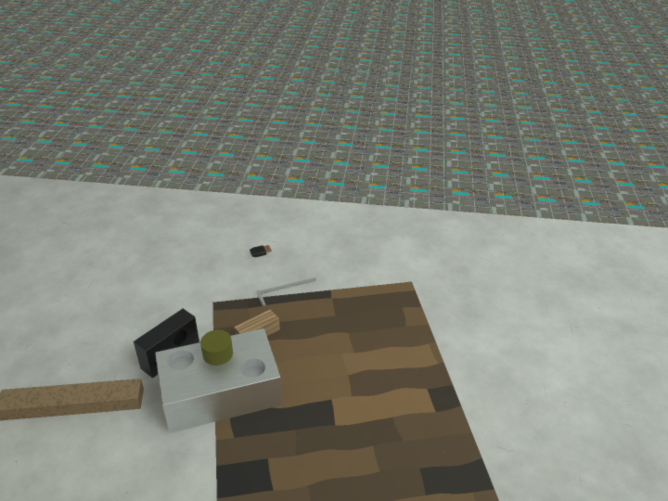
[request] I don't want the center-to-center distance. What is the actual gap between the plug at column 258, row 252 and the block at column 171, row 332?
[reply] around 17 cm
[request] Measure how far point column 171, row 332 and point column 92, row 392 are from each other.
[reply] around 11 cm
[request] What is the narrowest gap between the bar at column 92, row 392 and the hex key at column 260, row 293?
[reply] around 19 cm
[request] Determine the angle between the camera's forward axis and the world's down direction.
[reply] around 52°
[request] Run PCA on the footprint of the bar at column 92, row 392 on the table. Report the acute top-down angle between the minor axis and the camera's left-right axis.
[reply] around 83°
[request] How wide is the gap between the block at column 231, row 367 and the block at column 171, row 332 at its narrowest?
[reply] around 1 cm
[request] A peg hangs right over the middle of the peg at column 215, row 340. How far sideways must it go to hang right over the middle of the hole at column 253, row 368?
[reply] around 5 cm
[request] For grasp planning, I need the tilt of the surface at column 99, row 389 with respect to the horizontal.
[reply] around 0°
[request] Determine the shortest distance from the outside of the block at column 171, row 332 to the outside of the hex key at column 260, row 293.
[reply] around 10 cm
